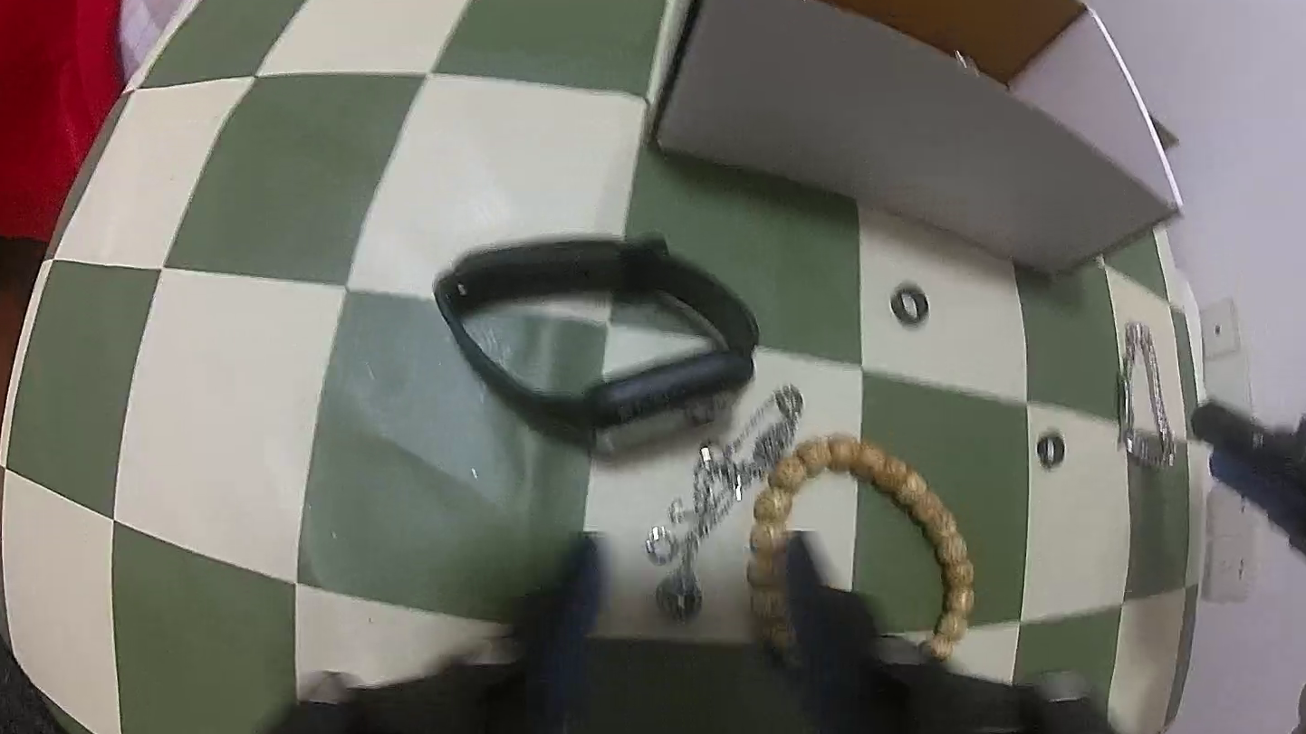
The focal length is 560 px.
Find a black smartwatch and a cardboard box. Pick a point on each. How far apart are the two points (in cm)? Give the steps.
Black smartwatch: pixel (631, 408), depth: about 11.2 cm
Cardboard box: pixel (863, 44), depth: about 11.1 cm
Gap across the image: about 10.4 cm
Depth gap = 11.2 - 11.1 = 0.1 cm
Straight-line distance = sqrt(gap across the image^2 + depth gap^2) = sqrt(10.4^2 + 0.1^2) = 10.4 cm
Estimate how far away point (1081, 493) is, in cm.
18.2
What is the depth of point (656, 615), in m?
0.14
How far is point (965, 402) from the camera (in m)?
0.17
